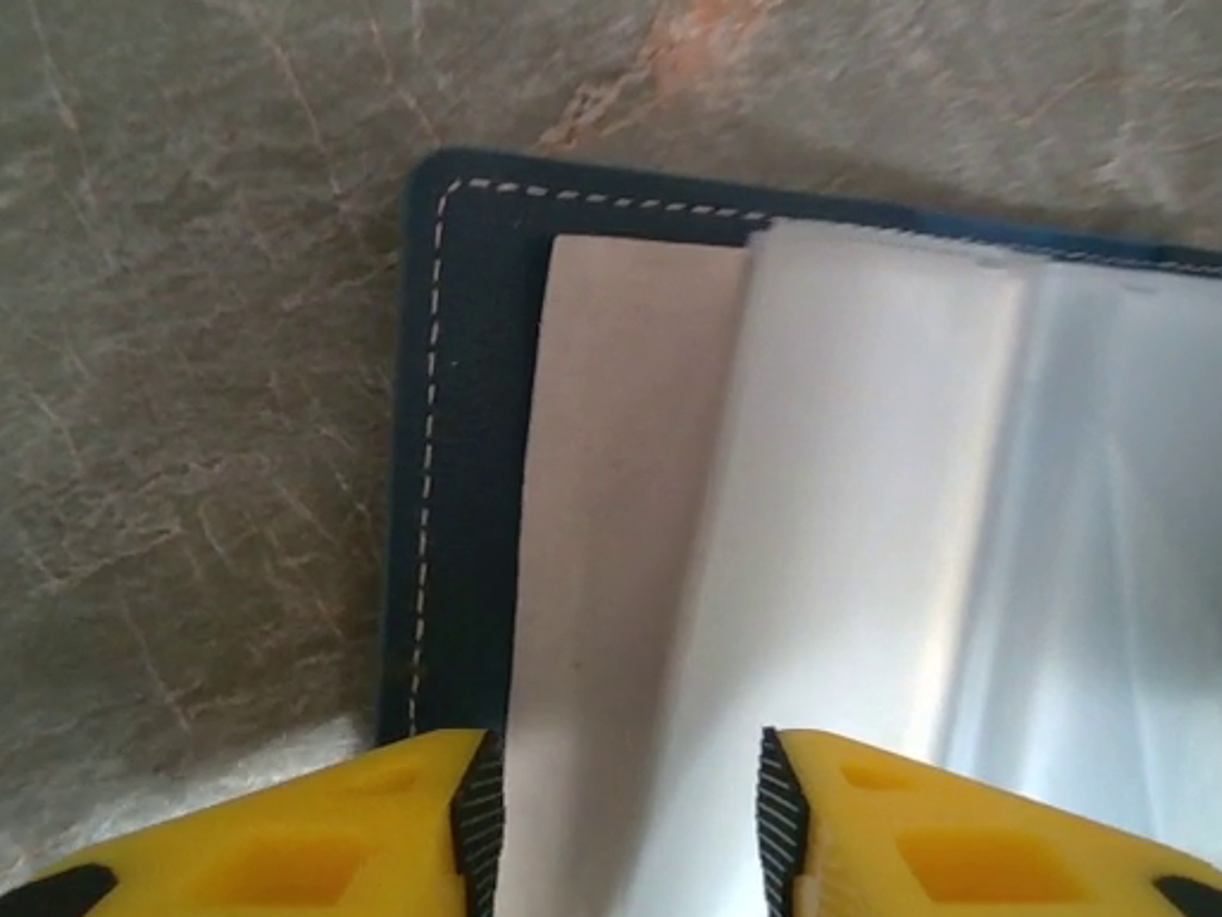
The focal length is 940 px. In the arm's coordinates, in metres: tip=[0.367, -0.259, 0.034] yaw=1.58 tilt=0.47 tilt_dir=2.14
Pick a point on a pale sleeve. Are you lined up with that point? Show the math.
Pale sleeve: at (608, 568)
Going straight down, the gripper lands at: (579, 707)
Offset right in the image ~ 0.004 m
Offset up in the image ~ 0.016 m
Image right, in the arm's axes = (cos(yaw), sin(yaw)) = (cos(1.58), sin(1.58)) = (-0.009, 1.000)
Image up, in the arm's axes = (-sin(yaw), cos(yaw)) = (-1.000, -0.009)
Move = offset right * image right + offset up * image up = 0.004 * (-0.009, 1.000) + 0.016 * (-1.000, -0.009) = (-0.016, 0.004) m
New position = tip + move = (0.367, -0.259) + (-0.016, 0.004) = (0.351, -0.255) m
Length of the move = sqrt((-0.016)**2 + 0.004**2) = 0.016 m
Lined up (within 0.02 m)? 0.016 < 0.02, so yes
